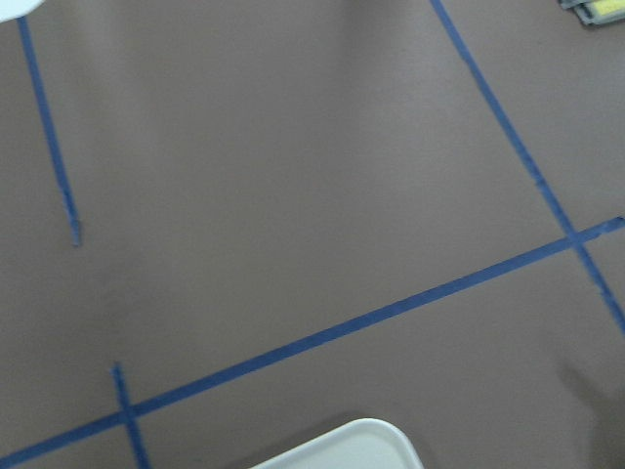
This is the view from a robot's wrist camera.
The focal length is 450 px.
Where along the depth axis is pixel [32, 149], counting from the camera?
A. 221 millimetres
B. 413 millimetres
B. 413 millimetres
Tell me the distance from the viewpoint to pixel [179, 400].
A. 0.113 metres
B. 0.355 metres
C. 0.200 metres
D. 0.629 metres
B. 0.355 metres
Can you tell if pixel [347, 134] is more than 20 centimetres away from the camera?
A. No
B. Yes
B. Yes
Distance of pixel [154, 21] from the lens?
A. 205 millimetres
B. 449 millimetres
B. 449 millimetres
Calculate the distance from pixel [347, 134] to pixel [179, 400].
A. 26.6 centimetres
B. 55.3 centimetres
A. 26.6 centimetres
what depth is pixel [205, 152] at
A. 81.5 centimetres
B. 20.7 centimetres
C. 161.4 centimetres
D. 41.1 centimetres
D. 41.1 centimetres
